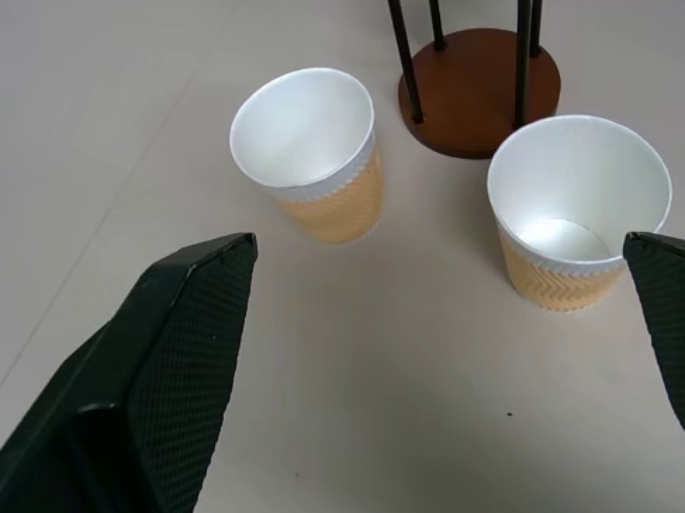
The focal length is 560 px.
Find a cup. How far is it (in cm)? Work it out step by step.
Position in the image: (301, 138)
Edges: (262, 88), (381, 204)
Size in pixels = sqrt((381 - 262)^2 + (204 - 88)^2) = 166 px
Physical size: about 9.0 cm
Depth = focal length * physical size / size in pixels = 560 * 9.0 / 166 = 30.4 cm
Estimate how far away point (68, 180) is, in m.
0.41
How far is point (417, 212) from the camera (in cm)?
34.0
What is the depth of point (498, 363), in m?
0.29
